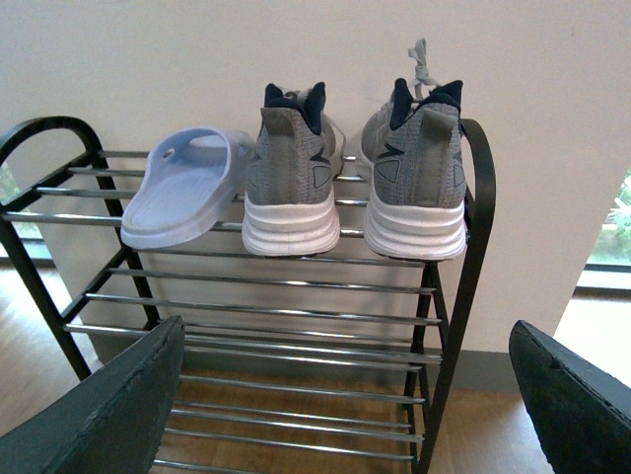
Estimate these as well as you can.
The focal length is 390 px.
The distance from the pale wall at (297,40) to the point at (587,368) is 47.2 cm.
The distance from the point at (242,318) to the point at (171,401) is 67.0 cm.
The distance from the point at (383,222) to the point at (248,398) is 64.1 cm.
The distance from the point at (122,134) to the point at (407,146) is 44.9 cm.
